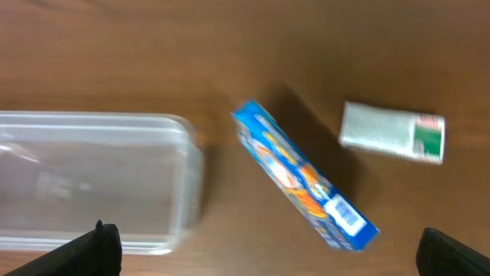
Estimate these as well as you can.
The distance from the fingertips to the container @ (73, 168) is 15 in.
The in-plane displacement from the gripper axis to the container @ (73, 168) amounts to 10 in left and 5 in down.
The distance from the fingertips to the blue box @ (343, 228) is 7 in.
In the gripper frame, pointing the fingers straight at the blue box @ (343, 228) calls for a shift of 3 in right and 4 in down.
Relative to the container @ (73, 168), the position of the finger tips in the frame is lower.
